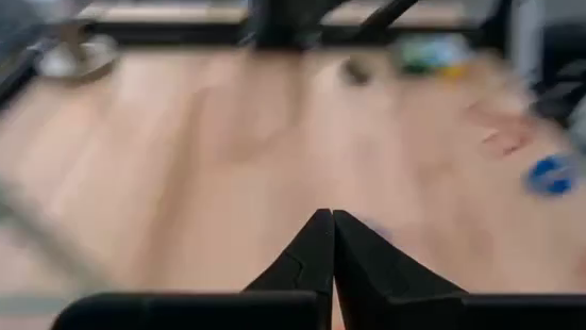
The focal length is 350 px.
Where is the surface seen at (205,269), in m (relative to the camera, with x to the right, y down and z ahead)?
(-0.076, 0.091, 0.300)

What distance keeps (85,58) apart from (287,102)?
1.011ft

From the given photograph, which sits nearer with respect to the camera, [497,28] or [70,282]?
[70,282]

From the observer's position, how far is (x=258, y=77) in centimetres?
52.5

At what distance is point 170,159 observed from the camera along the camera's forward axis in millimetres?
398

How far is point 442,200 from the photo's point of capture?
35.6 centimetres

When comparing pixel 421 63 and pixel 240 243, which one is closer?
pixel 240 243

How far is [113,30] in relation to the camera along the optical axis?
1.967ft

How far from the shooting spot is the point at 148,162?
39.4 cm

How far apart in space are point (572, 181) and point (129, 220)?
478 millimetres

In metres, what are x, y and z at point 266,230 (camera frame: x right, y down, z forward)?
(-0.025, 0.062, 0.329)

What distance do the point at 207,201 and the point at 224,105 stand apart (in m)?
0.168

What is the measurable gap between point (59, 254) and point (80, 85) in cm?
37.0

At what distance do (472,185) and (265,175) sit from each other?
8.98 inches

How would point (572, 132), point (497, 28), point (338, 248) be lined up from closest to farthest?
point (338, 248), point (572, 132), point (497, 28)

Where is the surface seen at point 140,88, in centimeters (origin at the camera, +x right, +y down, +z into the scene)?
(-21.9, -11.0, 50.1)

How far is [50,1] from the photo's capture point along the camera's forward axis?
445 millimetres

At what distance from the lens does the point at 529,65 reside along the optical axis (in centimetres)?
50.6

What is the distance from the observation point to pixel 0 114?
454mm

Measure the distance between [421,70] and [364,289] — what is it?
527mm

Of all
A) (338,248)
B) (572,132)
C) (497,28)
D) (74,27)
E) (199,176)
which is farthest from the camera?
(497,28)

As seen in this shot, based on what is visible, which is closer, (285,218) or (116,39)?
(285,218)

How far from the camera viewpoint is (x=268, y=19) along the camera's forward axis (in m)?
0.555
